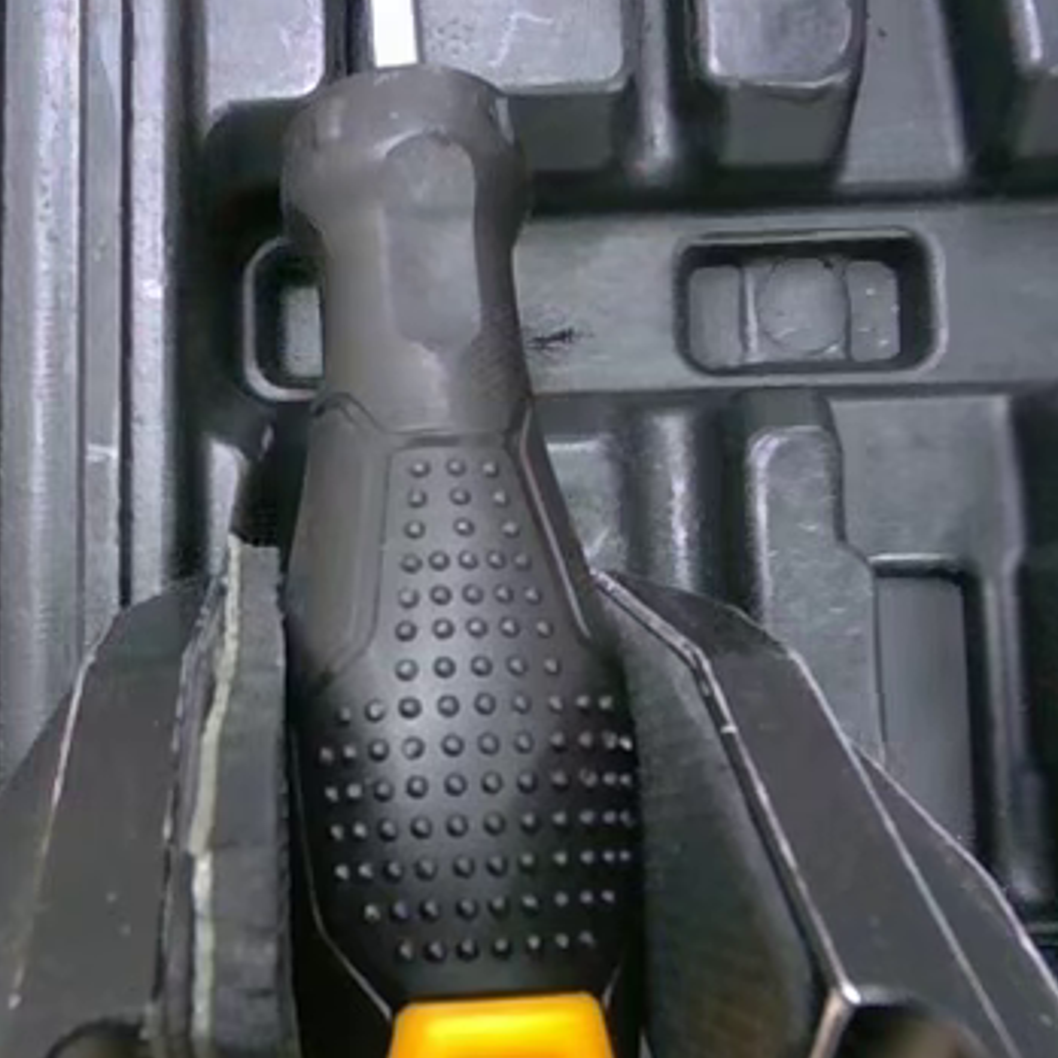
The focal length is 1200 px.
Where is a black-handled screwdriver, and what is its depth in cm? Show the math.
Pixel: (466, 758)
Opposite edges: (294, 550), (577, 543)
Size in pixels = sqrt((577 - 294)^2 + (550 - 543)^2) = 283 px
Real size ≈ 1.9 cm
Depth = focal length * real size / size in pixels = 1200 * 1.9 / 283 = 8.1 cm
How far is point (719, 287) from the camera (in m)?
0.12
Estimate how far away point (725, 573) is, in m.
0.12
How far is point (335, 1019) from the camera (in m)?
0.07
